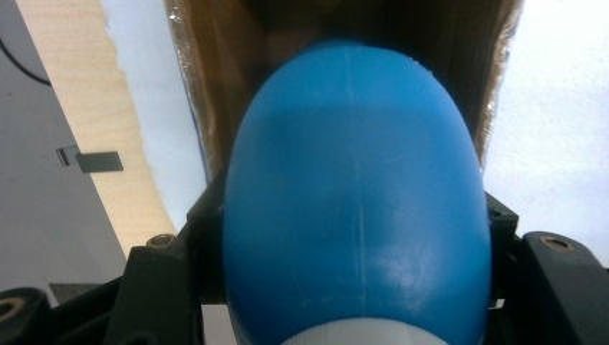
distance camera the surface at (206, 250)
7.8cm.

How far away from the viewer does the surface at (322, 94) sit?
7.1cm.

how much farther is the surface at (220, 68) compared to the surface at (486, 114)
2.2cm.

Depth of the surface at (365, 289) from the viewer?
5.8cm.

How far off is the surface at (160, 33) from whoever took this picture?
24.7cm.

From where this photo was taken, how far away is the surface at (36, 160)?
102.1cm.

Work out how far the surface at (486, 114) is from the surface at (36, 160).
131.9cm.

